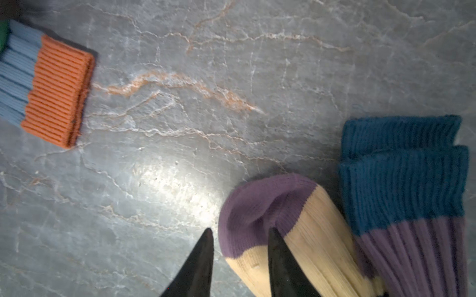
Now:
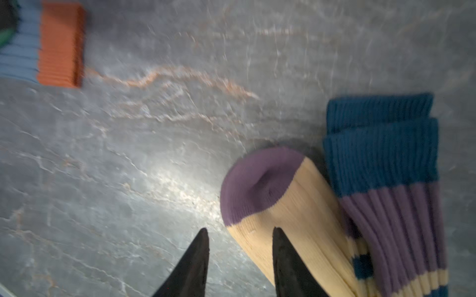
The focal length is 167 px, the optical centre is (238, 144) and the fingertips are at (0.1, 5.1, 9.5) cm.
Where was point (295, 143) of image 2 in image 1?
[304, 166]
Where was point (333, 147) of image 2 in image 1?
[351, 177]
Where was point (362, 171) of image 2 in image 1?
[381, 204]
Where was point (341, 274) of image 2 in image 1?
out of view
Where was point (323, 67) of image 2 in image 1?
[338, 80]
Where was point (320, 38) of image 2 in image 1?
[336, 46]
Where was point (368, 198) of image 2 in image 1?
[388, 236]
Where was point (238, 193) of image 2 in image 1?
[240, 223]
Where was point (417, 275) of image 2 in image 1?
out of view
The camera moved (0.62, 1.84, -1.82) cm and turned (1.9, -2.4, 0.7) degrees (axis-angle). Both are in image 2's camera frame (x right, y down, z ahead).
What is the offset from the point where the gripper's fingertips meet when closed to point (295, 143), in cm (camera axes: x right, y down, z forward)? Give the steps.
Same point in image 1: (304, 166)
Lens distortion: small
With the camera's turn undone = (304, 166) rotated by (-1.9, 2.4, -0.7) degrees = (313, 171)
Parallax in y = 171 - 143 = 28 px
Pixels from centre = 171 - 144 = 27 px
Depth = (focal length * move down - pixels from centre * move ahead) / parallax = (167 * 1.84 - 27 * (-1.82)) / 28 = (307.28 - (-49.14)) / 28 = 356.42 / 28 = 12.7 cm
Right of the camera = (x - centre x) * depth / focal length = (295 - 238) * 12.7 / 167 = 4.3 cm
Down from the camera = (y - centre y) * depth / focal length = (143 - 144) * 12.7 / 167 = -0.1 cm
From the fingertips = (right, down, depth) - fingertips = (4.3, -0.1, 12.7) - (0.1, 5.1, 9.5) = (4.2, -5.2, 3.2) cm
Would closing now pinch that exact spot? no
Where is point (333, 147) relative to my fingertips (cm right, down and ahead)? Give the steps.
Same point in image 1: (351, 177)
Lens distortion: small
With the camera's turn undone = (351, 177) rotated by (-1.9, 2.4, -0.7) degrees = (363, 182)
Parallax in y = 182 - 147 = 35 px
Pixels from centre = 182 - 144 = 38 px
Depth = (focal length * move down - pixels from centre * move ahead) / parallax = (167 * 1.84 - 38 * (-1.82)) / 35 = (307.28 - (-69.16)) / 35 = 376.44 / 35 = 10.8 cm
Right of the camera = (x - centre x) * depth / focal length = (333 - 238) * 10.8 / 167 = 6.1 cm
Down from the camera = (y - centre y) * depth / focal length = (147 - 144) * 10.8 / 167 = 0.2 cm
From the fingertips = (right, down, depth) - fingertips = (6.1, 0.2, 10.8) - (0.1, 5.1, 9.5) = (6.0, -4.9, 1.3) cm
Would closing now pinch that exact spot? no
